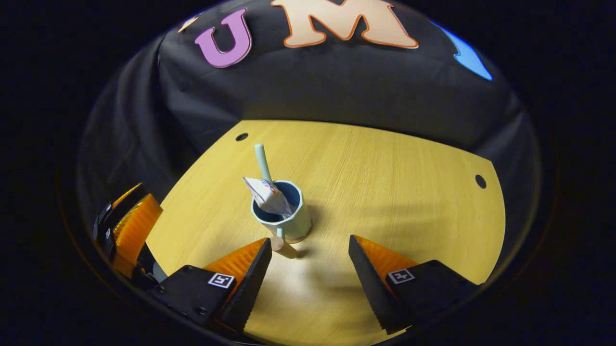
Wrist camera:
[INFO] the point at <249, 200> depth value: 14.4 inches
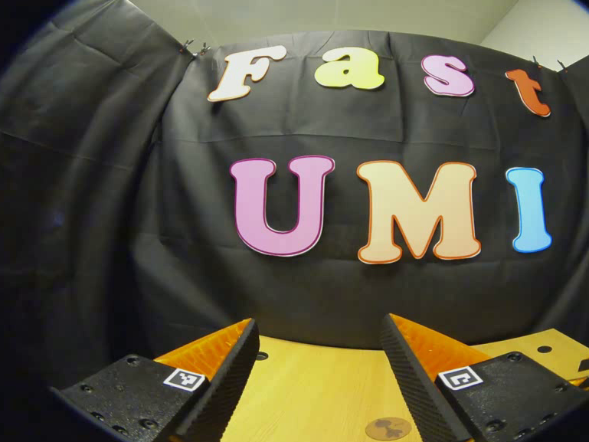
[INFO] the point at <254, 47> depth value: 31.4 inches
